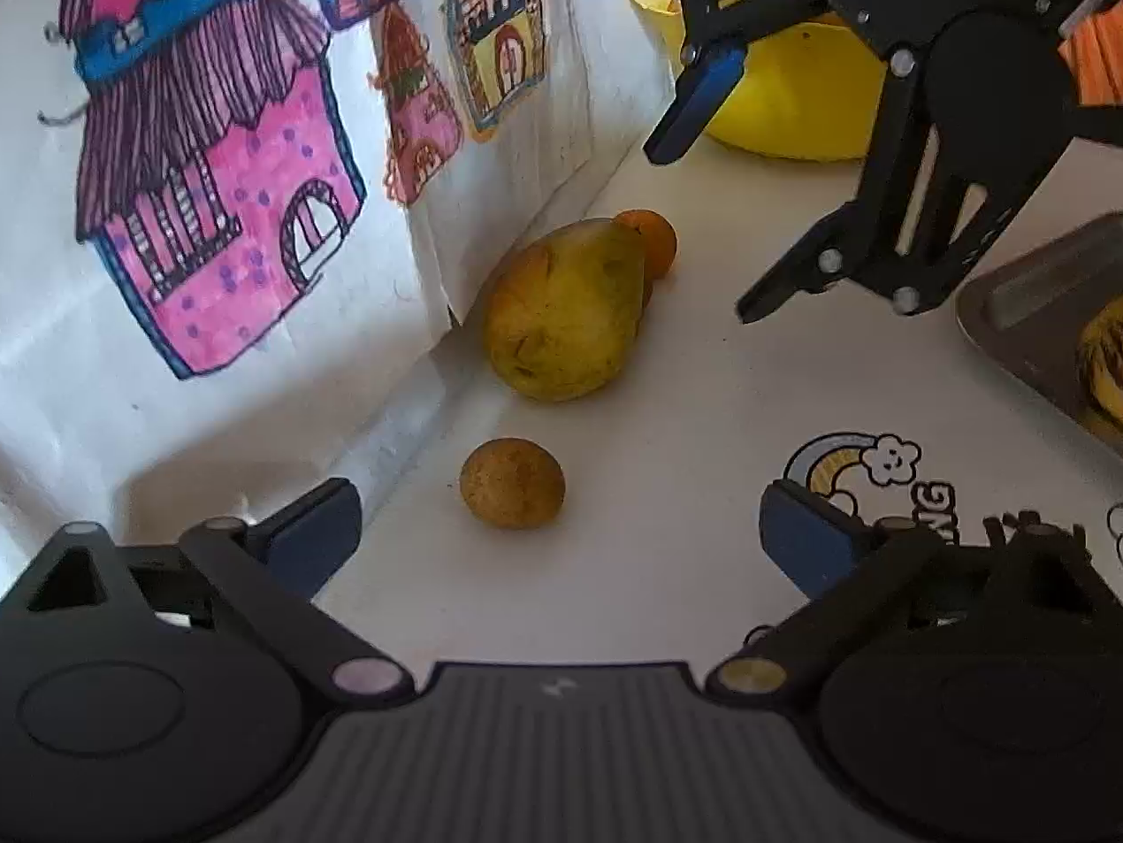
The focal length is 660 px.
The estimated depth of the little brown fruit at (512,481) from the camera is 18 cm.
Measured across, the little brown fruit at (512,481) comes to 3 cm.
